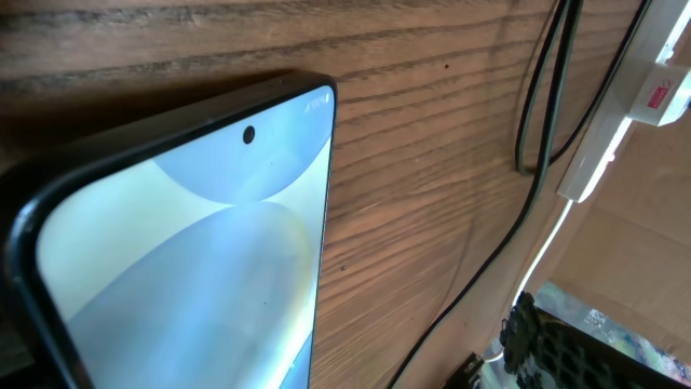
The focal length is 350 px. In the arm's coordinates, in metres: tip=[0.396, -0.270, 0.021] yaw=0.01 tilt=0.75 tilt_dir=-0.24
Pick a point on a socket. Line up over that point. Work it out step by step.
Socket: pixel (632, 98)
Where the gripper would land: (299, 276)
Error right in the image ≈ 0.364 m
Error up in the image ≈ -0.031 m, ignoring height (the point only appears above the landing spot because of the viewpoint)
Image right, in the arm's axes = (cos(yaw), sin(yaw)) = (cos(0.01), sin(0.01)) = (1.000, 0.010)
Image up, in the arm's axes = (-sin(yaw), cos(yaw)) = (-0.010, 1.000)
Move = error right × image right + error up × image up = 0.364 × (1.000, 0.010) + (-0.031) × (-0.010, 1.000) = (0.364, -0.027) m
Target = tip + move = (0.396, -0.270) + (0.364, -0.027) = (0.760, -0.297) m
Distance to move = √(0.364² + (-0.027)²) = 0.365 m
Already lined up (within 0.02 m)? 0.365 ≥ 0.02, so no
